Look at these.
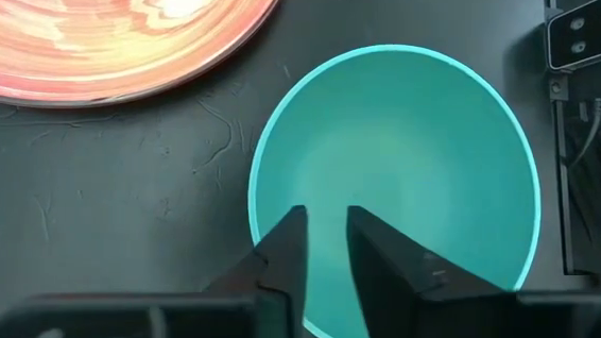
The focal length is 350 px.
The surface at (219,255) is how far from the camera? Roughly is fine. It's roughly 21cm from the lens.
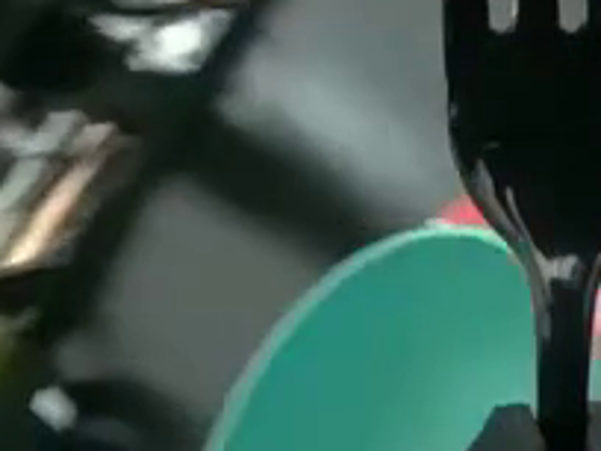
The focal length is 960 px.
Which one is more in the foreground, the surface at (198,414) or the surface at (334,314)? The surface at (334,314) sits closer.
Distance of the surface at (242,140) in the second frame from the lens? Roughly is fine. That's 59cm.
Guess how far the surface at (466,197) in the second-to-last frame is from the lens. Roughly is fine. Somewhere near 21cm.
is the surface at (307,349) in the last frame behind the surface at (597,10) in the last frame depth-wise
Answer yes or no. yes
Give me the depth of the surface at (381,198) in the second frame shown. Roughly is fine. The camera is 45cm from the surface at (381,198) in the second frame shown.
